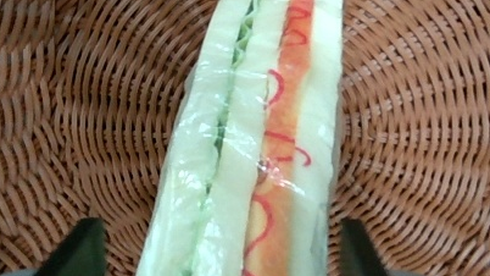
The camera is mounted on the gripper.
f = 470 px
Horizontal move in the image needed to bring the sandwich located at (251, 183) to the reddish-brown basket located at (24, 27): left.
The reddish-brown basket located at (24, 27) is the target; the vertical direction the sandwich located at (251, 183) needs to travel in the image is up.
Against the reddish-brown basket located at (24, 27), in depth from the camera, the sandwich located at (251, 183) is closer.
